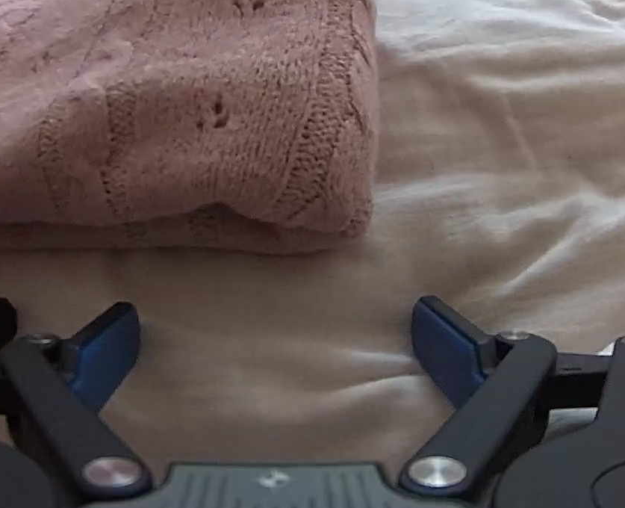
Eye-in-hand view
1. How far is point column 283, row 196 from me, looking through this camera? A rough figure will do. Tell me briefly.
Estimated at 140 millimetres.
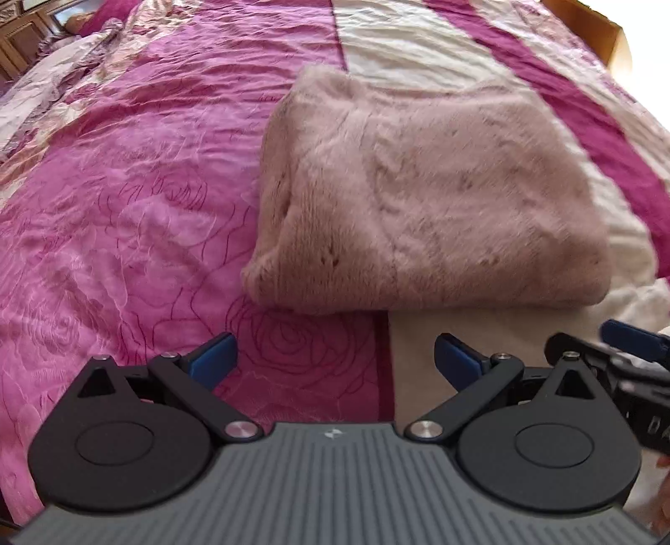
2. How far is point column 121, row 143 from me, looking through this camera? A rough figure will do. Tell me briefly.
Estimated at 263 millimetres.
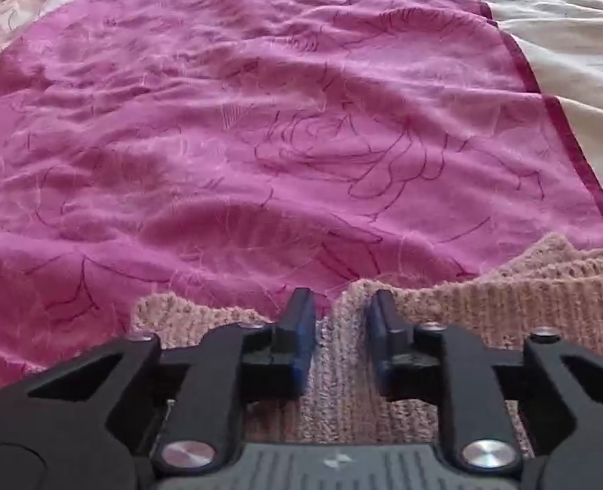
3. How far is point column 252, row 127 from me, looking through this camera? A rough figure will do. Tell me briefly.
Estimated at 271 millimetres.
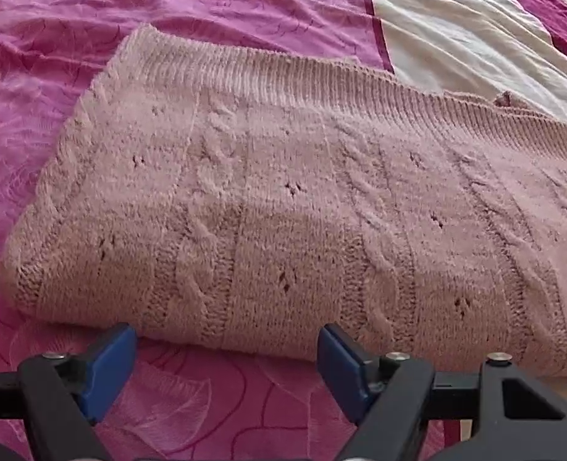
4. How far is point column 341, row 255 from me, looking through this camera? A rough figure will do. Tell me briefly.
Estimated at 192 millimetres.
